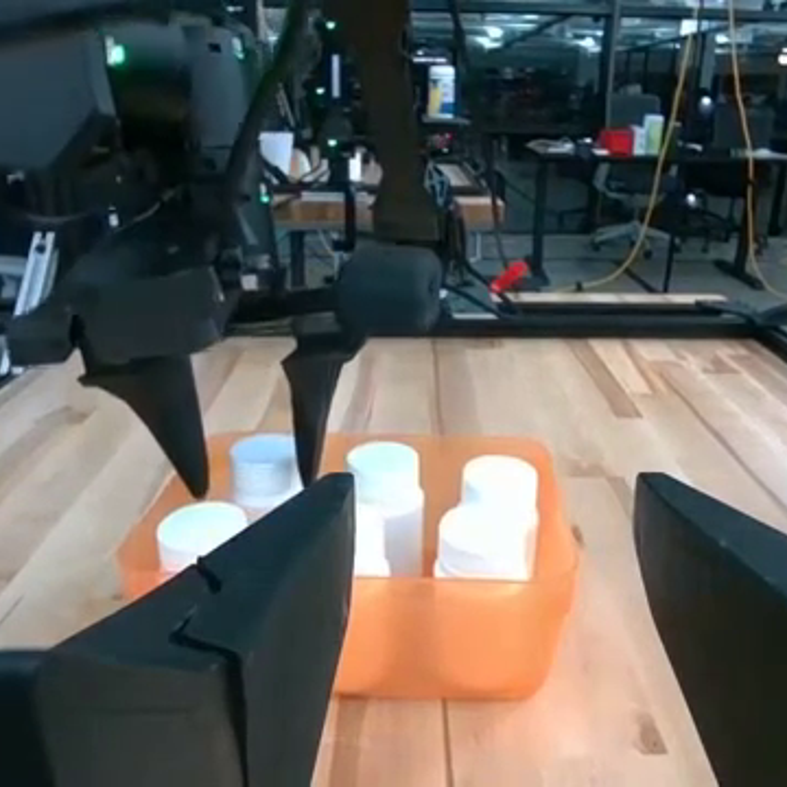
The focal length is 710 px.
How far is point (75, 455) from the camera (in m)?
0.51
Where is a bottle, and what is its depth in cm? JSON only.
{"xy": [197, 525], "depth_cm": 29.1}
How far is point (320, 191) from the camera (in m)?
1.74
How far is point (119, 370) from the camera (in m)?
0.30
